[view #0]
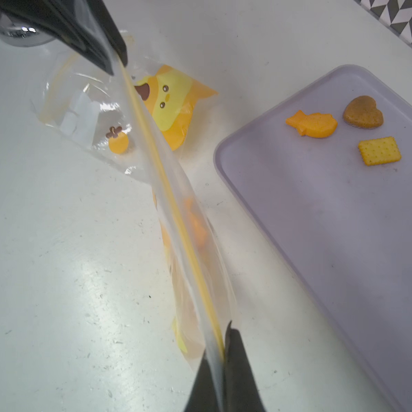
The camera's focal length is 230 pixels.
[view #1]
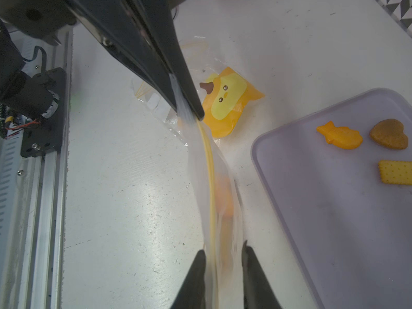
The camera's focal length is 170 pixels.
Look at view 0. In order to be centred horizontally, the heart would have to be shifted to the left.
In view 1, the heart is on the right.
